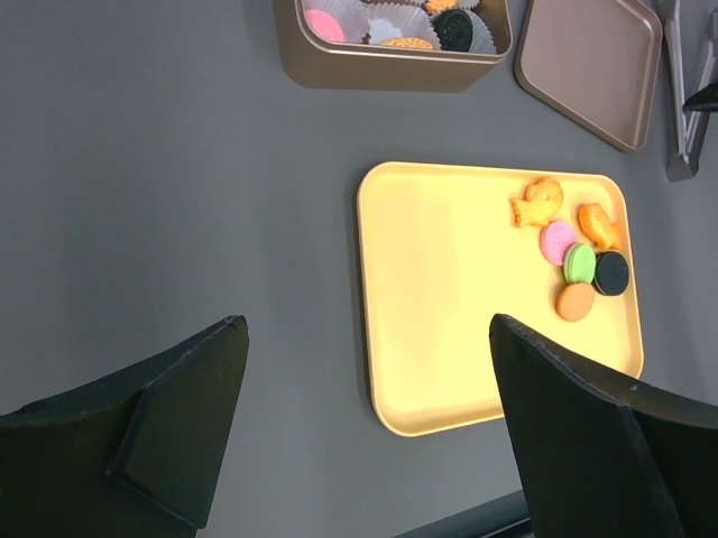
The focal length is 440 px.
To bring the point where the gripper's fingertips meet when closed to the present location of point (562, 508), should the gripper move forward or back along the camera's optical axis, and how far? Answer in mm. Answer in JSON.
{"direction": "back", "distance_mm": 58}

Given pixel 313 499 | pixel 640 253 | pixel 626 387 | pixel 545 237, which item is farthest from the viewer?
pixel 640 253

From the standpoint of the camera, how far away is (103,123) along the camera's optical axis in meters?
0.291

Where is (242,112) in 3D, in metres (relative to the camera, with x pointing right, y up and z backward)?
(-0.092, 0.118, -0.328)

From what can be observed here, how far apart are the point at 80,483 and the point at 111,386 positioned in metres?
0.024

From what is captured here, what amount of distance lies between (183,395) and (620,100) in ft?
1.854

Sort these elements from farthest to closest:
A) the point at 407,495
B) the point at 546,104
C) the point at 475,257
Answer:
1. the point at 546,104
2. the point at 475,257
3. the point at 407,495

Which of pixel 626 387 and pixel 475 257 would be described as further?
pixel 475 257

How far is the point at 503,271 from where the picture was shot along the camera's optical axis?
0.406m

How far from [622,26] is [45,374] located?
25.88 inches

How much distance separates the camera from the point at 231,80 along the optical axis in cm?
32.7

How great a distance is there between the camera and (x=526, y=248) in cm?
41.9

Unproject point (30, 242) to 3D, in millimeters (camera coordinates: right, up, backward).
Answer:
(-207, 17, -269)

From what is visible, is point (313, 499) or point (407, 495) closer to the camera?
point (313, 499)

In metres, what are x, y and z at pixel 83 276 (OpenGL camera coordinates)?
(-0.180, -0.004, -0.278)

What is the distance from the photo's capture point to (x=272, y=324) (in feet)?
1.055

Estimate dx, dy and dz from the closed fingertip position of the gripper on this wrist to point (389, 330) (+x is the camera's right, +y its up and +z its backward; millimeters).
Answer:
(19, -30, -206)

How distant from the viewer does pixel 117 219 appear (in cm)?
28.9

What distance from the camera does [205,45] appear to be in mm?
322

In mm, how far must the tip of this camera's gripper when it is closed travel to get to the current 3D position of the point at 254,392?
194

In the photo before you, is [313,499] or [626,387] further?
[313,499]

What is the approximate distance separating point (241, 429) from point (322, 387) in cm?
6.4

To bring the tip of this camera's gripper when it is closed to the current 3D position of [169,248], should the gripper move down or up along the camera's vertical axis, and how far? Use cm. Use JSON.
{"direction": "up", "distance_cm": 3.4}

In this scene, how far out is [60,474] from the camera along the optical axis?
0.061 meters

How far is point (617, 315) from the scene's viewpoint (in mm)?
459

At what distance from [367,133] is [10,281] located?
0.270 m

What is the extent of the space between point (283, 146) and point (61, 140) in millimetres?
146
